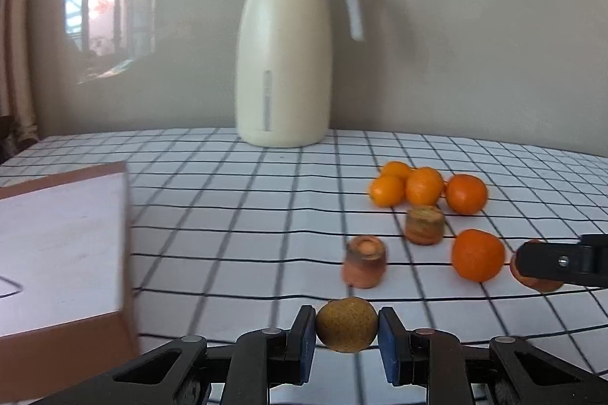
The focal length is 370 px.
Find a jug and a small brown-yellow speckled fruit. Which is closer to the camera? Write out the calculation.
Jug: pixel (283, 47), depth ≈ 40.7 cm
Small brown-yellow speckled fruit: pixel (346, 325), depth ≈ 12.8 cm
Comparison: 12.8 < 40.7
Answer: small brown-yellow speckled fruit
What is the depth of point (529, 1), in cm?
49.6
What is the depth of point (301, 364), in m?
0.10
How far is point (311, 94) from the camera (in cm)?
45.3
